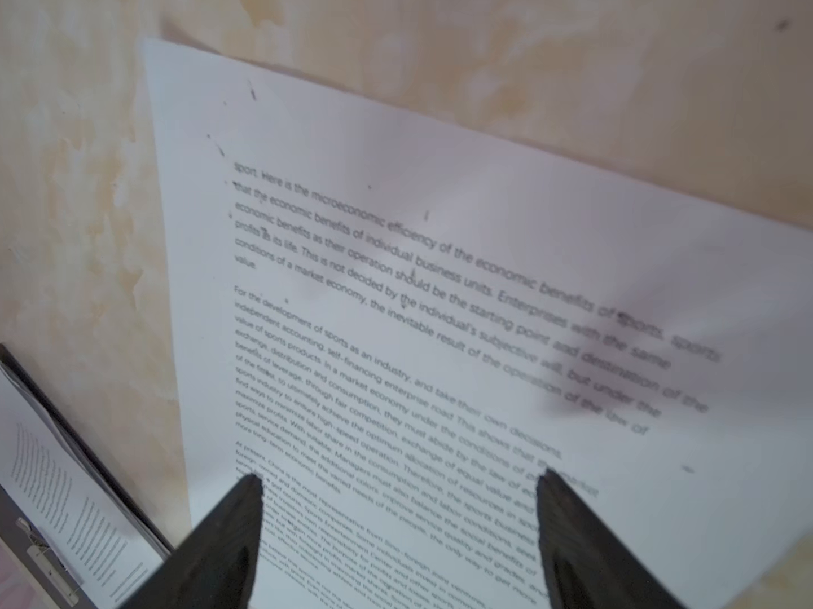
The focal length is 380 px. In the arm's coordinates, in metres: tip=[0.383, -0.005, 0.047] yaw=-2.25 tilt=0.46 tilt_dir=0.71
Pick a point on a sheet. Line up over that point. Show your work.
Sheet: pixel (454, 311)
Where the gripper would land: (441, 402)
Gap right in the picture ≈ 0.003 m
Gap up in the picture ≈ 0.032 m
Picture right, in the arm's axes = (cos(yaw), sin(yaw)) = (cos(-2.25), sin(-2.25)) = (-0.628, -0.778)
Picture up, in the arm's axes = (-sin(yaw), cos(yaw)) = (0.778, -0.628)
Move = gap right × picture right + gap up × picture up = 0.003 × (-0.628, -0.778) + 0.032 × (0.778, -0.628) = (0.023, -0.022) m
New position = tip + move = (0.383, -0.005) + (0.023, -0.022) = (0.406, -0.027) m
Distance to move = √(0.023² + (-0.022)²) = 0.032 m
Lined up before the move (within 0.02 m)? 0.032 ≥ 0.02, so no
